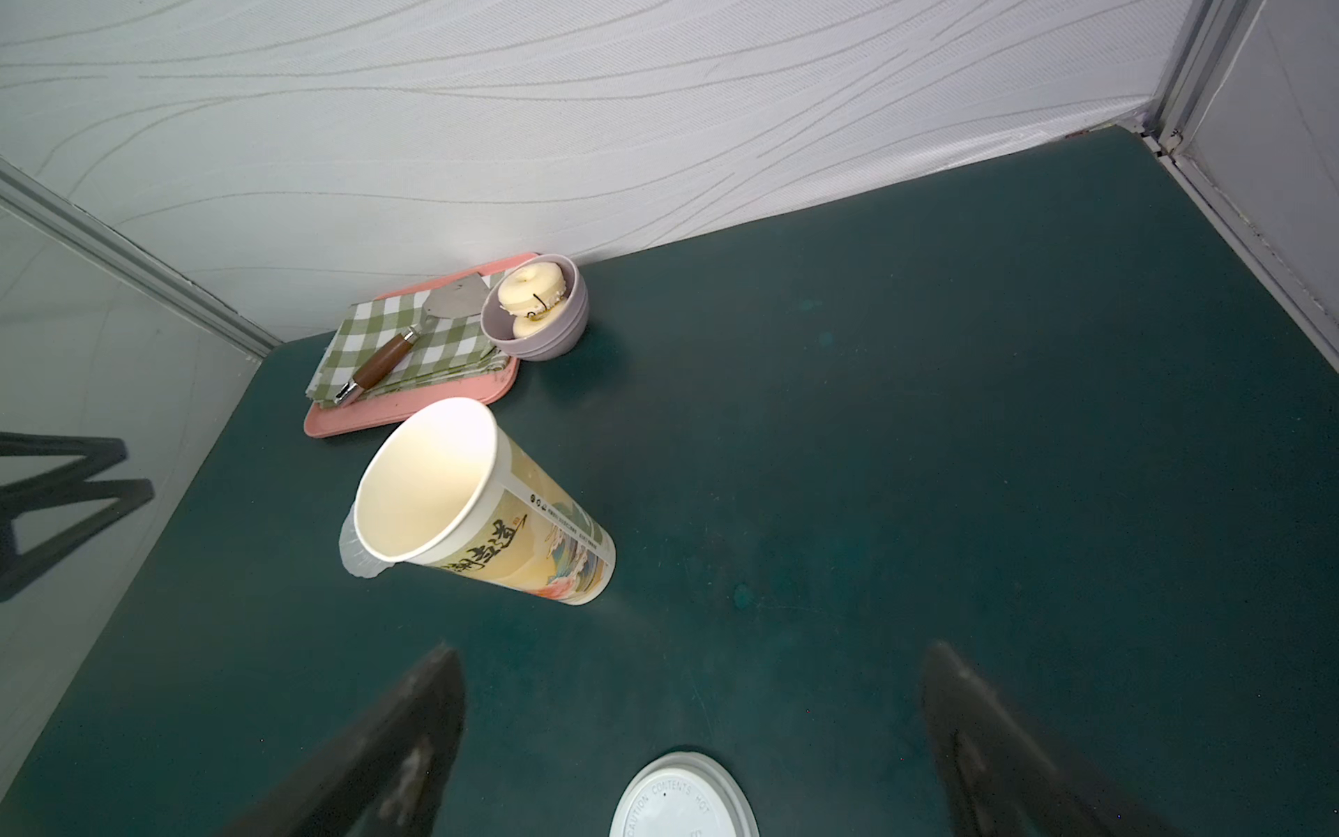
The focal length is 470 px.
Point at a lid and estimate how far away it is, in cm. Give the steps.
Pixel: (681, 797)
Endpoints: (623, 794), (742, 794)
Apparent span = 742 - 623 = 119 px
Physical span ≈ 7.3 cm
Depth = focal length · physical span / apparent span = 470 · 7.3 / 119 = 28.8 cm
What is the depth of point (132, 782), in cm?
42.3
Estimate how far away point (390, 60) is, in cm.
45.2
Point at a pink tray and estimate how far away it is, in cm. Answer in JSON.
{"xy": [392, 408], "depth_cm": 57.8}
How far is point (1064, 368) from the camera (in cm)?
35.5
